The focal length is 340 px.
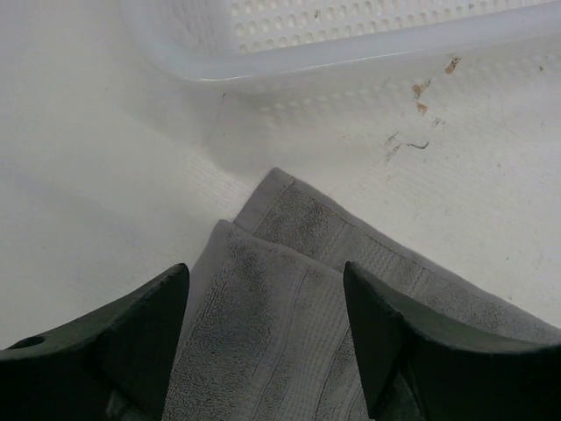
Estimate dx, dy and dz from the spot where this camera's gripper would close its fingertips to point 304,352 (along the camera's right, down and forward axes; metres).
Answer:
(0.021, 0.069, 0.081)

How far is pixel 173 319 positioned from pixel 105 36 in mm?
220

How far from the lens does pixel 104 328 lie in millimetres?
81

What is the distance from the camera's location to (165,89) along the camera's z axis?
0.787 ft

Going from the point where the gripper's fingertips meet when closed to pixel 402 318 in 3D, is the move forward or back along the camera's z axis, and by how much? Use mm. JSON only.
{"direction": "back", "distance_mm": 61}

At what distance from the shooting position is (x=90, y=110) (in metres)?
0.24

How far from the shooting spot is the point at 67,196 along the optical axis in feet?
0.76

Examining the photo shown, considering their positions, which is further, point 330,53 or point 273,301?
point 273,301

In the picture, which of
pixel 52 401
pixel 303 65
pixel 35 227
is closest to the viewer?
pixel 52 401

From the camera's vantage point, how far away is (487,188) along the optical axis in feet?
0.80

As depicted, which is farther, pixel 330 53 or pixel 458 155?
pixel 458 155

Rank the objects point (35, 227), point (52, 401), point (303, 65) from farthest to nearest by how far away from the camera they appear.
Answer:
point (35, 227)
point (303, 65)
point (52, 401)

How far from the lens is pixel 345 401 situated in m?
0.23

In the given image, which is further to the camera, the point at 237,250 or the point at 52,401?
the point at 237,250

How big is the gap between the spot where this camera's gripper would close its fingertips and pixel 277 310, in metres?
0.09

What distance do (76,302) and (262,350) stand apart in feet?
0.42

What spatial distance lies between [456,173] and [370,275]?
16.1 cm

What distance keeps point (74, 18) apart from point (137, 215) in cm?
14.9

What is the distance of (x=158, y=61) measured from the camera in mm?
136

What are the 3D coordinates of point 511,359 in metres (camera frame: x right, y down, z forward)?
(0.029, 0.019, 0.044)

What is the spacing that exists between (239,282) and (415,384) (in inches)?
6.53

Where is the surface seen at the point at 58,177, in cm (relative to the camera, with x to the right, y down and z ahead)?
(-15.6, -2.4, 23.1)

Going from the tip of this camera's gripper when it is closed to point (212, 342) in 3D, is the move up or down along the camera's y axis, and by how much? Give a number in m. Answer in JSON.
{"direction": "down", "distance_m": 0.061}

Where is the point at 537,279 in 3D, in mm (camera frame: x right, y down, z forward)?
(180, 47, 241)

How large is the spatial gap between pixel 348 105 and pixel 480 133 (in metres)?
0.10

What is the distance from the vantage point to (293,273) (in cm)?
23.2

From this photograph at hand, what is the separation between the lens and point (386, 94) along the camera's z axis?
0.25 metres
